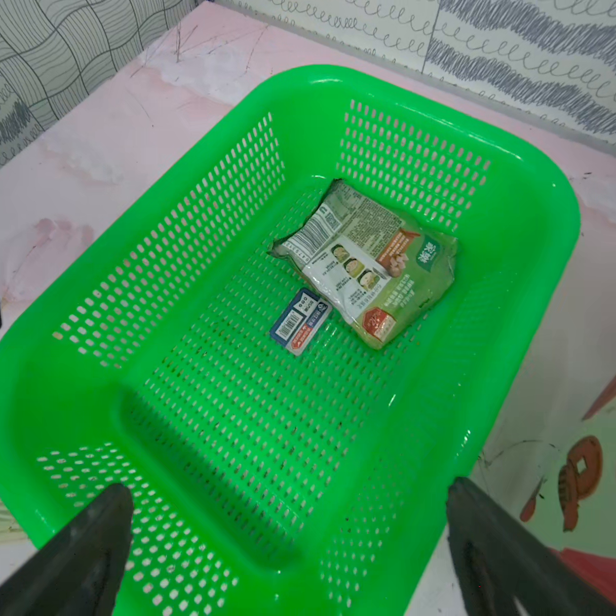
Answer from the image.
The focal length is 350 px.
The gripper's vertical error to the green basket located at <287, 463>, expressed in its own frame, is 13 cm down.
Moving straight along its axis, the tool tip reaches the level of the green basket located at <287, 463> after 12 cm.
